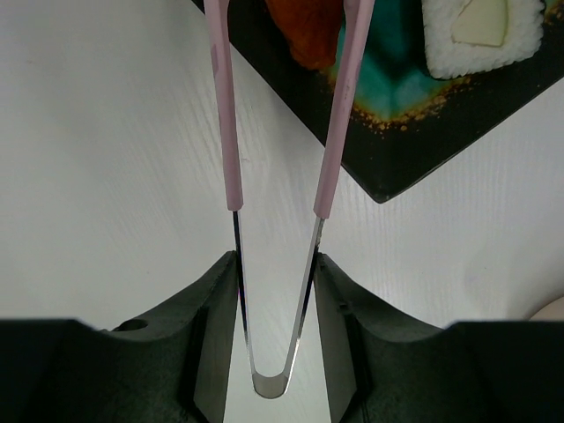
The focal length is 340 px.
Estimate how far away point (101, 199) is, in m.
0.217
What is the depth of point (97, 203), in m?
0.218
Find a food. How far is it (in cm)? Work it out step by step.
Location: (472, 35)
Endpoints: (425, 39), (540, 39)
Size in the image = 540 - 425 = 115 px
Actual size ≈ 4.1 cm
Distance from the camera = focal length * actual size / size in the image = 340 * 4.1 / 115 = 12.1 cm
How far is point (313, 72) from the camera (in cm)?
15.4
